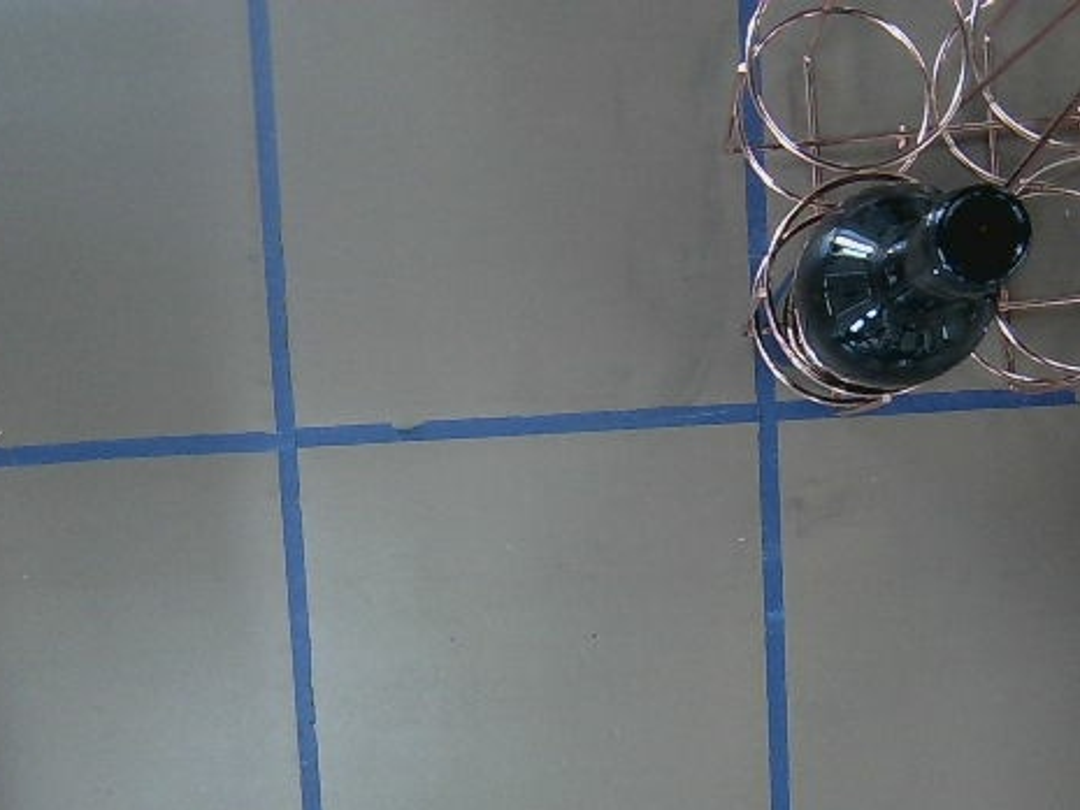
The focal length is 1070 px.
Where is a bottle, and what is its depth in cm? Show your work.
Location: (860, 272)
Edge pixels: (817, 231), (990, 320)
Size in pixels = √((990 − 817)² + (320 − 231)²) = 195 px
Physical size ≈ 6.9 cm
Depth = focal length × physical size ÷ size in pixels = 1070 × 6.9 ÷ 195 = 37.9 cm
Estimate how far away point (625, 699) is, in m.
0.555
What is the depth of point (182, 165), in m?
0.538
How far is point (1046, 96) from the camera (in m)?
0.526
